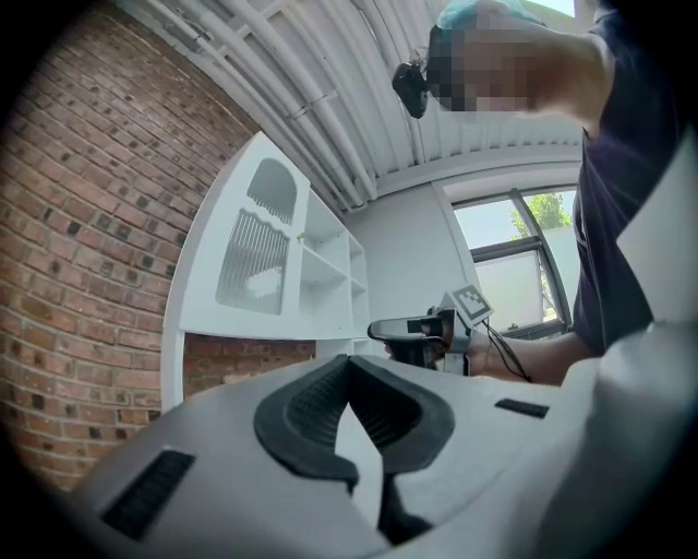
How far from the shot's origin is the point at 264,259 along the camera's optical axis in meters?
0.416

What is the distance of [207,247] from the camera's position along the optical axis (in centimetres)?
27.2

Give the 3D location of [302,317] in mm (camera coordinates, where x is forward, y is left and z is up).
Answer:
(827, 237, -209)

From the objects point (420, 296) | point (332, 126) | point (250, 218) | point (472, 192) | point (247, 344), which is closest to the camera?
point (250, 218)

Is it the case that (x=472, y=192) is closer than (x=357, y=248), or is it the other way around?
(x=357, y=248)

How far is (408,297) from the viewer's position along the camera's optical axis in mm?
1295

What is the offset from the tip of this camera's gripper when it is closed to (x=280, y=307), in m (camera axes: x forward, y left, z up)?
(0.317, 0.192, -0.029)

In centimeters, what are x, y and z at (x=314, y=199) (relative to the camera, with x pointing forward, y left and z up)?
(75.0, 16.3, 38.1)

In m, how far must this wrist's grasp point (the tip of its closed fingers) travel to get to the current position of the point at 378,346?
1.260

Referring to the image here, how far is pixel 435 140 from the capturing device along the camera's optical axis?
124.5cm

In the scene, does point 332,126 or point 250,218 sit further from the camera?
point 332,126

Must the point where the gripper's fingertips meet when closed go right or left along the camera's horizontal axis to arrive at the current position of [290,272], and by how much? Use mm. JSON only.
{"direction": "left", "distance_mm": 181}

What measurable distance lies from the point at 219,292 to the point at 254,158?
41.0cm

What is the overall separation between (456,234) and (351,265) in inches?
38.09

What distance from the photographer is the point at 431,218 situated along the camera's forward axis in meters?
1.422

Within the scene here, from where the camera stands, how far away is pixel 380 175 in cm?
168.8

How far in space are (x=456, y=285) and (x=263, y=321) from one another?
132.2cm

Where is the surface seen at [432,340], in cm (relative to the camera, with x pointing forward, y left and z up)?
(21.5, -12.2, -9.1)

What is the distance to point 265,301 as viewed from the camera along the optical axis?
0.393m

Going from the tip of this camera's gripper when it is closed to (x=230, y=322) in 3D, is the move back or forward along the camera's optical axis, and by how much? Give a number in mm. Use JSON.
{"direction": "forward", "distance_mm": 184}

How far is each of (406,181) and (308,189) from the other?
1.348 m

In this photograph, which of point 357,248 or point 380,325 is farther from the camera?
point 357,248

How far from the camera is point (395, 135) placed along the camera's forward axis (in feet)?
4.099

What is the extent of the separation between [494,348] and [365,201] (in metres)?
1.670

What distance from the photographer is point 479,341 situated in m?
0.199

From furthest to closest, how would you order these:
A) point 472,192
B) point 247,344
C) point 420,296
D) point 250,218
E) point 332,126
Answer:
point 472,192
point 420,296
point 332,126
point 247,344
point 250,218

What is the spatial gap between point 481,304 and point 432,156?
194.5cm
